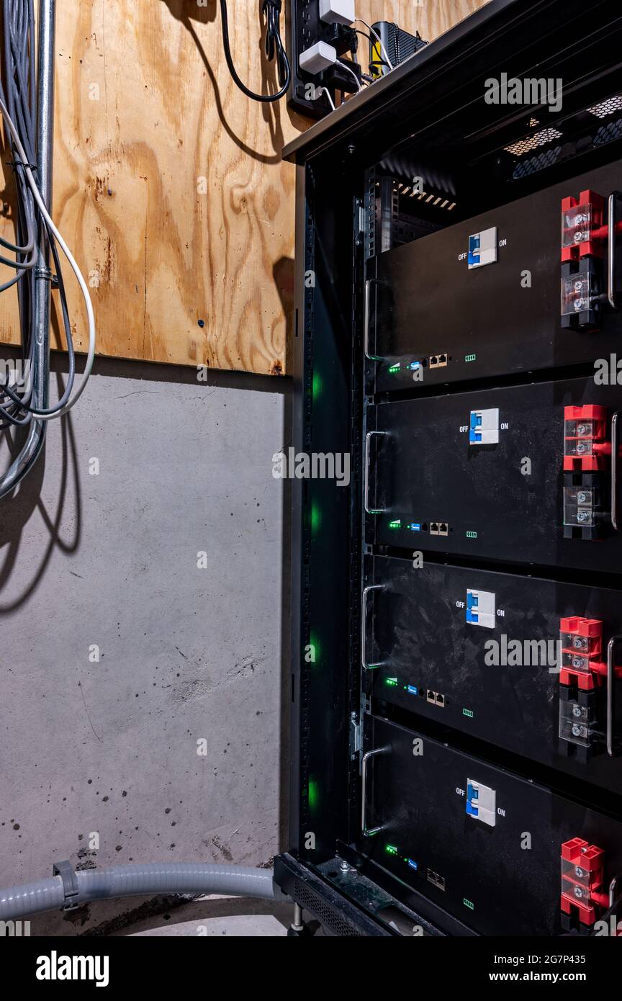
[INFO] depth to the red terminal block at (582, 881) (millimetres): 631
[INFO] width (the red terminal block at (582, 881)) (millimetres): 33
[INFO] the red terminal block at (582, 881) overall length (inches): 2.8
